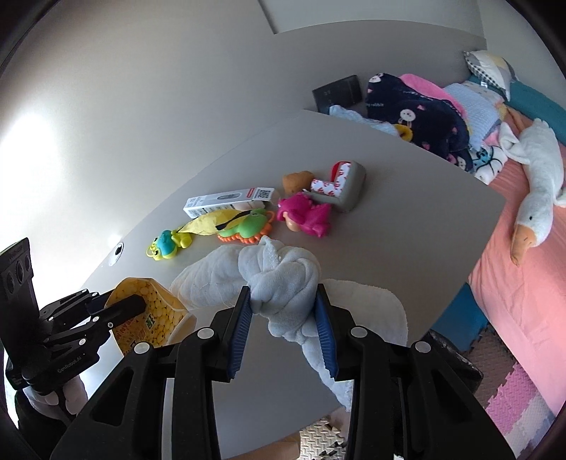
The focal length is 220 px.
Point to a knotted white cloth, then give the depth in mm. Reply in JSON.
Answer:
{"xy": [279, 272], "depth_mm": 106}

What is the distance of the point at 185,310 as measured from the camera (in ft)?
0.477

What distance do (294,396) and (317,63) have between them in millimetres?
653

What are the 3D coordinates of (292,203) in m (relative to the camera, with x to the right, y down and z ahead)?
(0.011, -0.039, 0.243)

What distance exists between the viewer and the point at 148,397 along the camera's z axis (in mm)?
44

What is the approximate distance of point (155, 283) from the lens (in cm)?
15.8

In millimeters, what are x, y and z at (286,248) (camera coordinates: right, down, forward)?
(2, 6, 123)

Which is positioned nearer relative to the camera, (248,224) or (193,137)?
(248,224)

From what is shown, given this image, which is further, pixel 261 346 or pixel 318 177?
pixel 318 177

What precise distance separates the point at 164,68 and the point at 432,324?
1.860ft

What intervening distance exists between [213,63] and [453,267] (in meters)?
0.526

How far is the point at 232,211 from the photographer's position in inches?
9.67

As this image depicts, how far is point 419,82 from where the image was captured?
399 mm

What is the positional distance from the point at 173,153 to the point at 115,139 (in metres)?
0.142

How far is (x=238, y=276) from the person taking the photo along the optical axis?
5.08 inches

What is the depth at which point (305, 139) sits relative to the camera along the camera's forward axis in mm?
387

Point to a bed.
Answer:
(513, 300)

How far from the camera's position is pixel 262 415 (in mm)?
152

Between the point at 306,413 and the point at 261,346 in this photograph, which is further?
the point at 261,346
